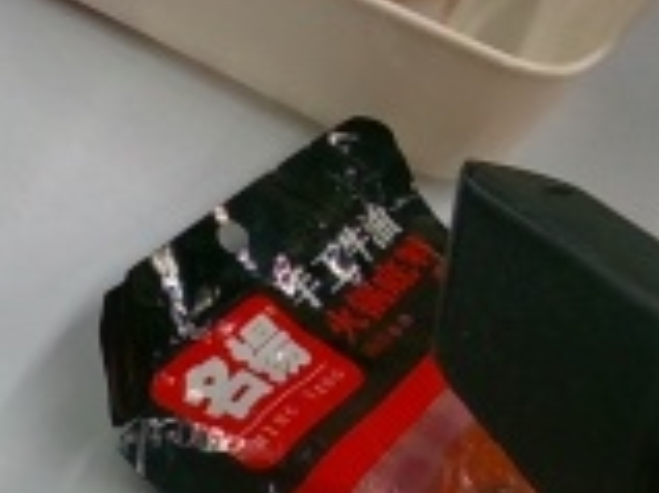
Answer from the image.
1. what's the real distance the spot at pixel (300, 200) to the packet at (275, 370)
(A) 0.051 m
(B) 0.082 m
A
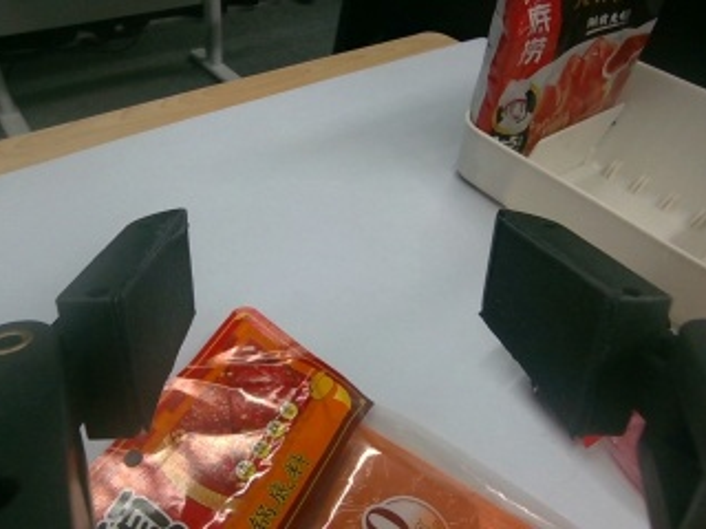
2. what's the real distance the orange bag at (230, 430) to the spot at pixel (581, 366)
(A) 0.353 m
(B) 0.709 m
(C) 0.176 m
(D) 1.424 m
C
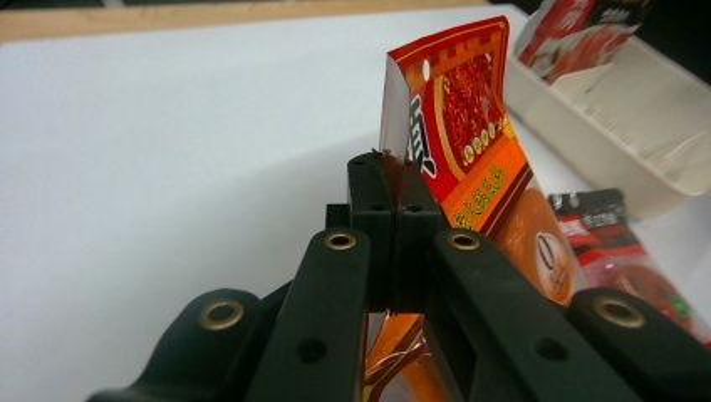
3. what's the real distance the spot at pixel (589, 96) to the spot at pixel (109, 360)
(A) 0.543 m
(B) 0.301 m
A
